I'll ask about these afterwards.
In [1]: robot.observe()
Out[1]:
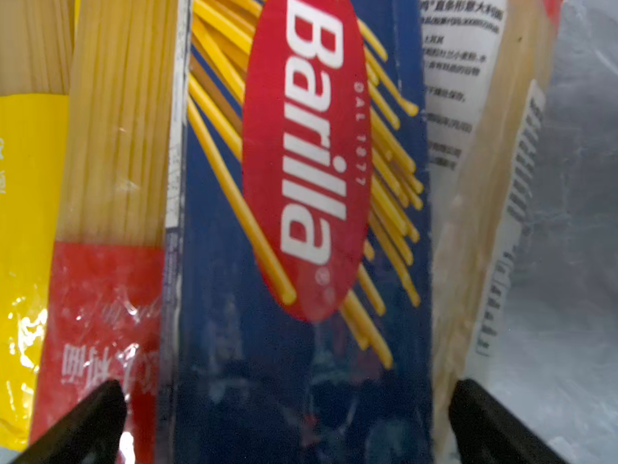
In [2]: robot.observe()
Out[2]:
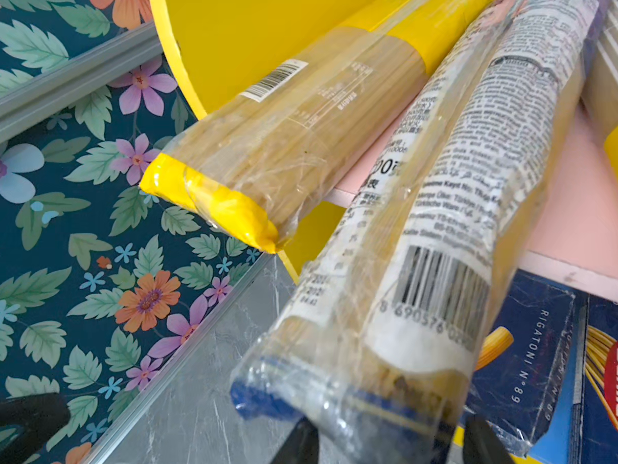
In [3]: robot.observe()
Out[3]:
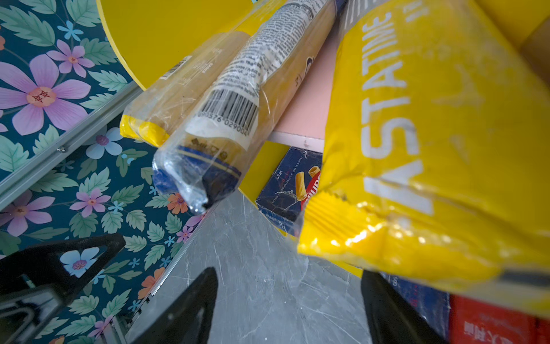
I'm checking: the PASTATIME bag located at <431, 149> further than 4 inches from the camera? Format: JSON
{"answer": false}

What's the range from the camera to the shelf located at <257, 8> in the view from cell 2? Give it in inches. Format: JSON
{"answer_in": 8.1}

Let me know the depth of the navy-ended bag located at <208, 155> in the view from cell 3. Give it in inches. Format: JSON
{"answer_in": 3.8}

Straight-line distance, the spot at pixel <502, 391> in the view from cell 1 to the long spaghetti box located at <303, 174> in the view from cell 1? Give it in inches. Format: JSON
{"answer_in": 6.6}

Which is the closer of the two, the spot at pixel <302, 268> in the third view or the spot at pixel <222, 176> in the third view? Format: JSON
{"answer": "spot at pixel <222, 176> in the third view"}

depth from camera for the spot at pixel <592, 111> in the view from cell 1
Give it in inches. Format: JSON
{"answer_in": 7.2}

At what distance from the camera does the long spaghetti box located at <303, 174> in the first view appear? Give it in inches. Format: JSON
{"answer_in": 3.1}

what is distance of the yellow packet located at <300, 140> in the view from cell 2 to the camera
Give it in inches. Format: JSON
{"answer_in": 6.4}

